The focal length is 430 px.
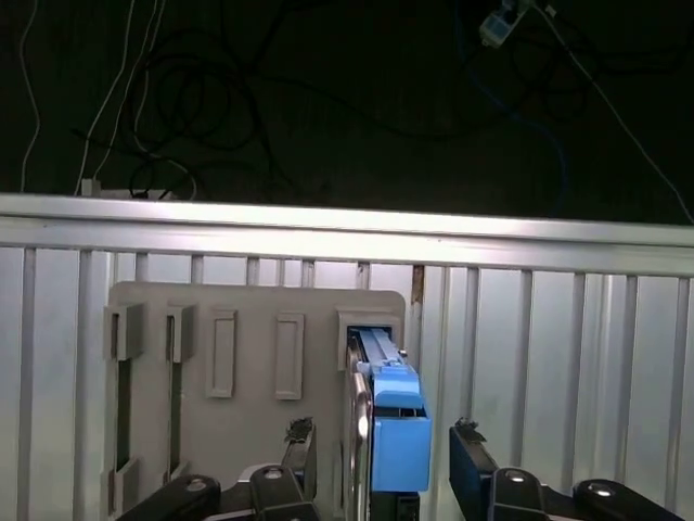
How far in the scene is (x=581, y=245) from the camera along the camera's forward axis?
1.025ft

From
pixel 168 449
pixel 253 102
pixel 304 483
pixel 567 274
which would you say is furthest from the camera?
pixel 253 102

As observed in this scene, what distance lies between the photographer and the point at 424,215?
0.31 m

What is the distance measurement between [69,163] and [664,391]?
4.321 feet

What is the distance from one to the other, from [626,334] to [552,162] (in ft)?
3.15

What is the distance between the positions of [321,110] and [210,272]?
0.92 m

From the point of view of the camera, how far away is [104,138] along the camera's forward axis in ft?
3.69

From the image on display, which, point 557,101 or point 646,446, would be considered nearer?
point 646,446

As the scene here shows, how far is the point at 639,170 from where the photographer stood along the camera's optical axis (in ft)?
3.78

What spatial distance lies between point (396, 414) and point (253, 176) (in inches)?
41.29

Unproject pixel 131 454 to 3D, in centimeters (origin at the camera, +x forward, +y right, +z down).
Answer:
(29.8, -15.1, 13.2)

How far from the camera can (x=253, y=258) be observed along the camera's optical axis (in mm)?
309

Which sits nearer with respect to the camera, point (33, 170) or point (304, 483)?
point (304, 483)

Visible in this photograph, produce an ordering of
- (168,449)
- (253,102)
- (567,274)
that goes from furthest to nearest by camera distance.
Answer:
(253,102), (567,274), (168,449)

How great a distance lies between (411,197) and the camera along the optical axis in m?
1.14

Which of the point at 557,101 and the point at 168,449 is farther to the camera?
the point at 557,101

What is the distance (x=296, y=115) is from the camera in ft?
3.68

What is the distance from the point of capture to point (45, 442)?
12.05 inches

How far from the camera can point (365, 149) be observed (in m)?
1.13

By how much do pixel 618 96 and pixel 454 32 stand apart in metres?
0.47

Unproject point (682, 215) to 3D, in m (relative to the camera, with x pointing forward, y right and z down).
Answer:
(1.159, 0.918, -0.137)

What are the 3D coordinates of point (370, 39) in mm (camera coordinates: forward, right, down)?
(1115, 62, -591)

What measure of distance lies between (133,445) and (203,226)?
16.1 centimetres
